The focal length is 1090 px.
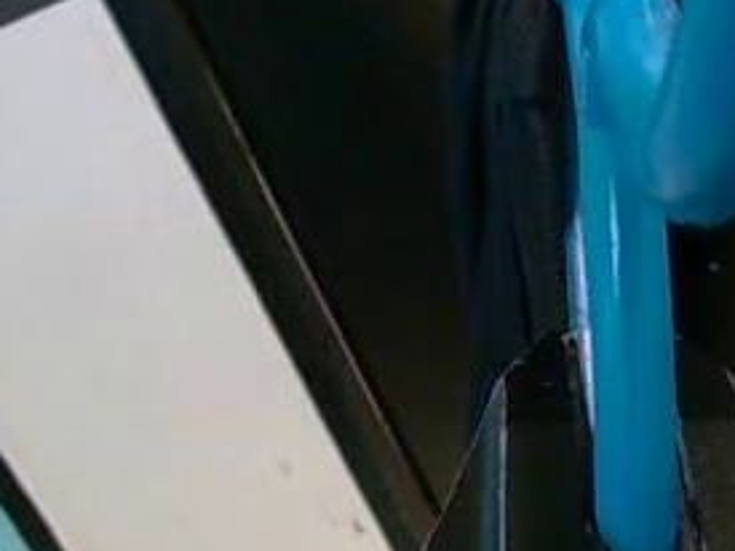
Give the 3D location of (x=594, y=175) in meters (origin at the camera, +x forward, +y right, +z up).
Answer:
(0.075, 0.016, 0.007)

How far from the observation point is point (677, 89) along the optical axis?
0.200 feet

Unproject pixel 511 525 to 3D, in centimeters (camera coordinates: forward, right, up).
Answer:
(7.4, 1.0, -1.7)

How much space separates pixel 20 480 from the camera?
1192mm

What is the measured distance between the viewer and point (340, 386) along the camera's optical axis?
46.18 inches

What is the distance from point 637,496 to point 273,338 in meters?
1.072

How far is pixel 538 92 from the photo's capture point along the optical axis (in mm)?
115

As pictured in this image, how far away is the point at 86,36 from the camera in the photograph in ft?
3.431

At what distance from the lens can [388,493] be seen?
1198 mm

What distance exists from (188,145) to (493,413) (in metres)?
1.037

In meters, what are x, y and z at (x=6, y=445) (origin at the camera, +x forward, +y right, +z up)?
(1.178, -0.365, -0.172)

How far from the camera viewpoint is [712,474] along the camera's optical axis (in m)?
0.075

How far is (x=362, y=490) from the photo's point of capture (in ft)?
3.903

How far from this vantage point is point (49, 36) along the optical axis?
1.042 m
